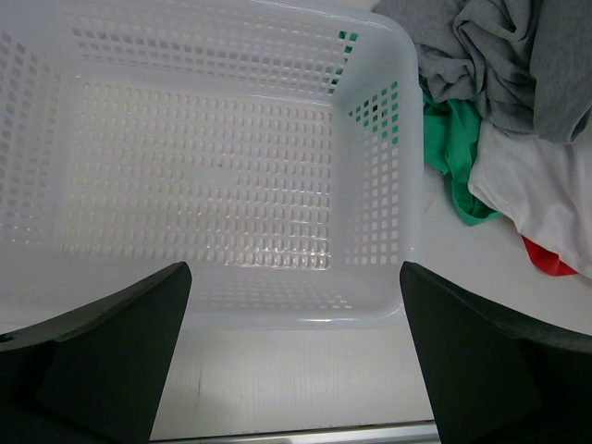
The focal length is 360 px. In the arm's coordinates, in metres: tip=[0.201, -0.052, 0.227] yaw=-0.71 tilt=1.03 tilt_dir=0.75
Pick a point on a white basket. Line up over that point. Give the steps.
White basket: at (407, 185)
Where the gripper would land: (258, 274)
Error right in the picture ~ 0.116 m
Error up in the picture ~ 0.072 m
Picture right, in the arm's axes = (cos(yaw), sin(yaw)) = (cos(-0.71), sin(-0.71)) = (0.758, -0.652)
Picture up, in the arm's axes = (-sin(yaw), cos(yaw)) = (0.652, 0.758)
Move = error right * picture right + error up * picture up = 0.116 * (0.758, -0.652) + 0.072 * (0.652, 0.758) = (0.135, -0.021) m
Goal = tip + move = (0.201, -0.052) + (0.135, -0.021) = (0.336, -0.073) m
Distance to move = sqrt(0.135**2 + (-0.021)**2) = 0.137 m
Already lined up (within 0.02 m)? 0.137 >= 0.02, so no
